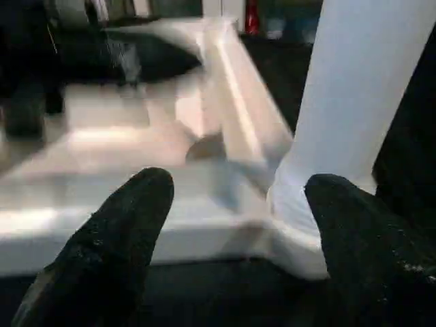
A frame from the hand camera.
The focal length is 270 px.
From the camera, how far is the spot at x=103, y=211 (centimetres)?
7.3 cm
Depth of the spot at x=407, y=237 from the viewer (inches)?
2.6 in
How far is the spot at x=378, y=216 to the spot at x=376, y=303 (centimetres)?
2.2 cm
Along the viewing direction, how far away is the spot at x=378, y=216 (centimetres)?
7.3 cm
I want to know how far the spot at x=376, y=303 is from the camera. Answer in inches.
2.6 in
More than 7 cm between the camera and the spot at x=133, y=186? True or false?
true
